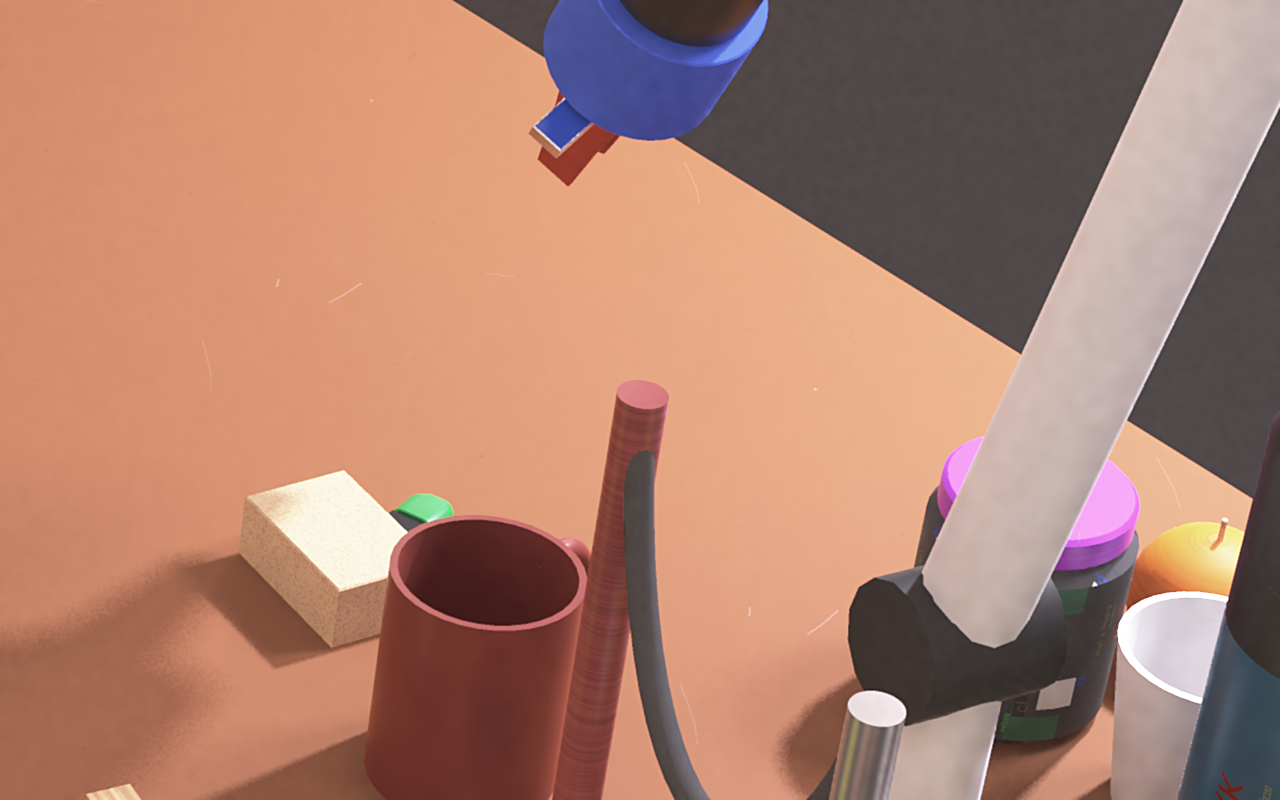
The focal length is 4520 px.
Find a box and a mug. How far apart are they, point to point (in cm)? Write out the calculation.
Box: pixel (323, 553), depth ~ 181.2 cm
Mug: pixel (469, 677), depth ~ 168.5 cm
Offset across the image ~ 7.6 cm
Depth offset = 181.2 - 168.5 = 12.7 cm
Distance = sqrt(offset across the image**2 + depth offset**2) = sqrt(7.6**2 + 12.7**2) = 14.8 cm
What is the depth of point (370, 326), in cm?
201.6
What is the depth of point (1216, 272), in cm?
391.6
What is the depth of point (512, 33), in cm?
410.8
